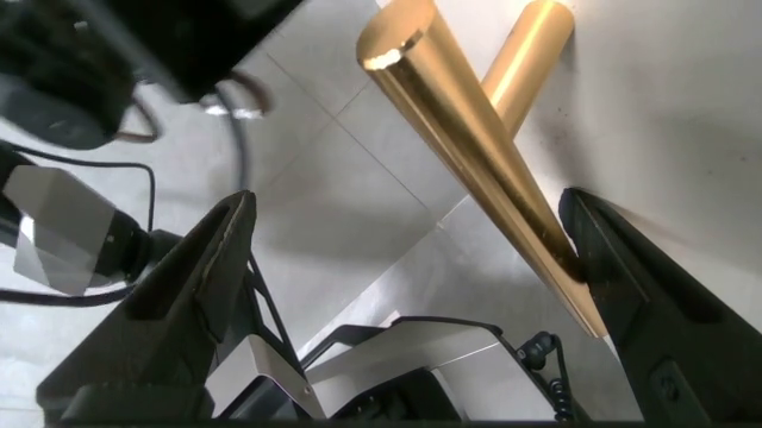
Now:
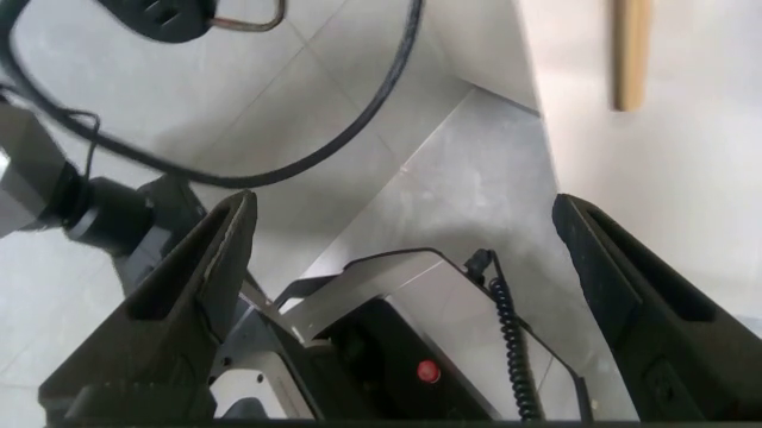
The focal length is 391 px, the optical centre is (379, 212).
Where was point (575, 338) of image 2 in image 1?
out of view
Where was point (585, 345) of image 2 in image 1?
out of view
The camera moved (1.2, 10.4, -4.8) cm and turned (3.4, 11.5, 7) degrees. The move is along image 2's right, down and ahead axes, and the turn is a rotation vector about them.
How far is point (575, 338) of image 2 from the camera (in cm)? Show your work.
In image 1: out of view, so can't triangulate
Depth by eye ≈ 64.8 cm
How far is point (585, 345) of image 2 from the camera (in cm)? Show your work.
In image 1: out of view, so can't triangulate
Depth by eye ≈ 63.6 cm
